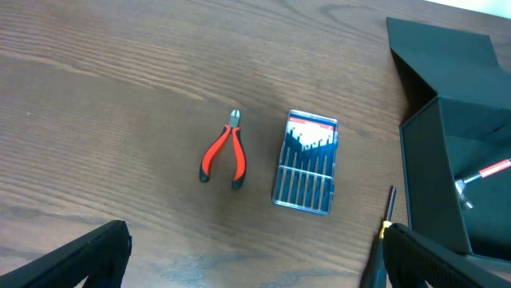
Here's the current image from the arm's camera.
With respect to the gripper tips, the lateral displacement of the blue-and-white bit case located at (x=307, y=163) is 6.5 cm to the right.
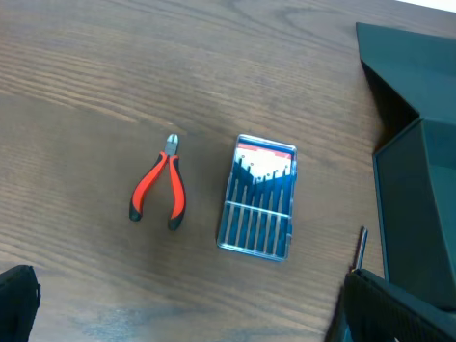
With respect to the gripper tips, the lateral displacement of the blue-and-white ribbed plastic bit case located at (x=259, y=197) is 7.2 cm to the right.
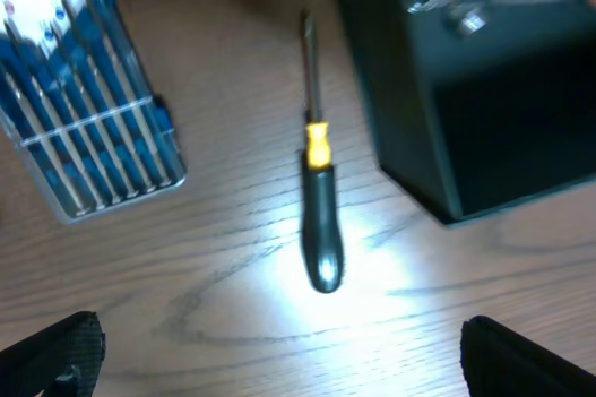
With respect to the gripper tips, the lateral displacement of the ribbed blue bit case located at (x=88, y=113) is 9.5 cm to the left.
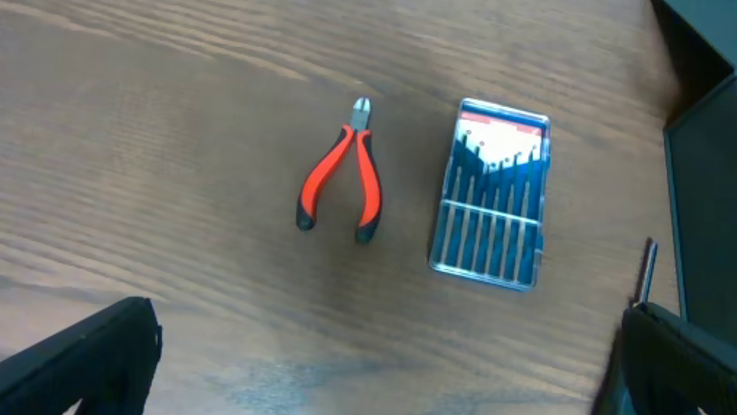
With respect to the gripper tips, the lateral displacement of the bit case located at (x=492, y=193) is 7.1 cm to the right.
